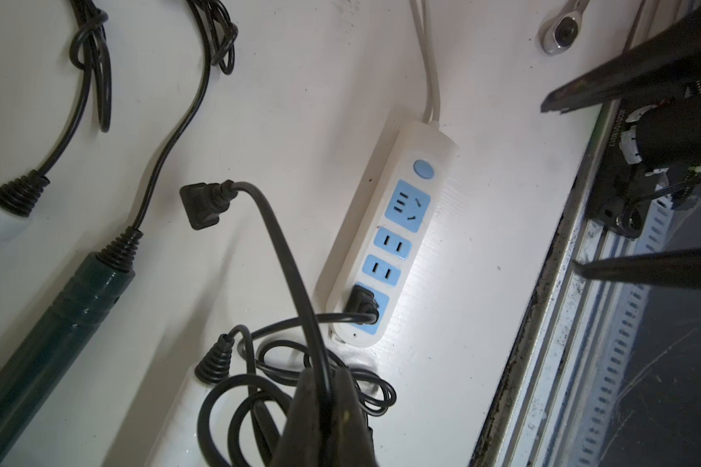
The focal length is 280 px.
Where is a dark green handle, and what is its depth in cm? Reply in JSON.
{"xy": [19, 398], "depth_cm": 18.6}
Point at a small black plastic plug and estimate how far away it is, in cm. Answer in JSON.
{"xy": [361, 303], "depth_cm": 22.6}
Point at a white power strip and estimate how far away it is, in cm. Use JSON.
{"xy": [383, 249], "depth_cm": 23.7}
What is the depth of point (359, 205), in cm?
26.2
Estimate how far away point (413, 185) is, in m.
0.24
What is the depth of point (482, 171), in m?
0.29
